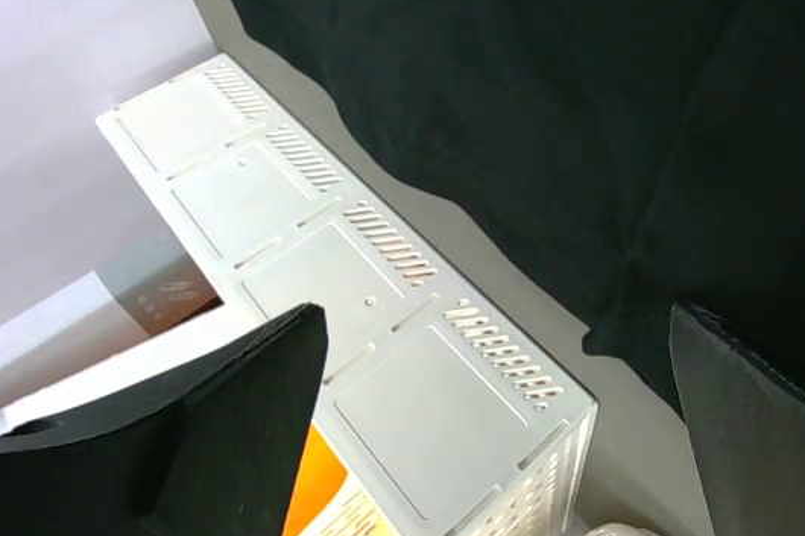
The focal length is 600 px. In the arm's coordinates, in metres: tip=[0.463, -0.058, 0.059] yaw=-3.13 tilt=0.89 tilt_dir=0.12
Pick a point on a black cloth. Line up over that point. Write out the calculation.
Black cloth: at (685, 85)
Going straight down, the gripper lands at: (587, 247)
Gap right in the image ≈ 0.013 m
Gap up in the image ≈ 0.063 m
Image right, in the arm's axes = (cos(yaw), sin(yaw)) = (cos(-3.13), sin(-3.13)) = (-1.000, -0.012)
Image up, in the arm's axes = (-sin(yaw), cos(yaw)) = (0.012, -1.000)
Move = gap right * image right + gap up * image up = 0.013 * (-1.000, -0.012) + 0.063 * (0.012, -1.000) = (-0.012, -0.063) m
New position = tip + move = (0.463, -0.058) + (-0.012, -0.063) = (0.451, -0.121) m
Distance to move = sqrt((-0.012)^2 + (-0.063)^2) = 0.064 m
Lined up before moving (within 0.02 m)? 0.064 >= 0.02, so no
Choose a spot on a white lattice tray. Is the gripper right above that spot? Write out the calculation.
White lattice tray: at (451, 418)
Going straight down, the gripper lands at: (587, 247)
Gap right in the image ≈ -0.018 m
Gap up in the image ≈ -0.102 m
Image right, in the arm's axes = (cos(yaw), sin(yaw)) = (cos(-3.13), sin(-3.13)) = (-1.000, -0.012)
Image up, in the arm's axes = (-sin(yaw), cos(yaw)) = (0.012, -1.000)
Move = gap right * image right + gap up * image up = -0.018 * (-1.000, -0.012) + (-0.102) * (0.012, -1.000) = (0.017, 0.102) m
New position = tip + move = (0.463, -0.058) + (0.017, 0.102) = (0.480, 0.044) m
Distance to move = sqrt(0.017^2 + 0.102^2) = 0.103 m
Lined up (within 0.02 m)? 0.103 >= 0.02, so no
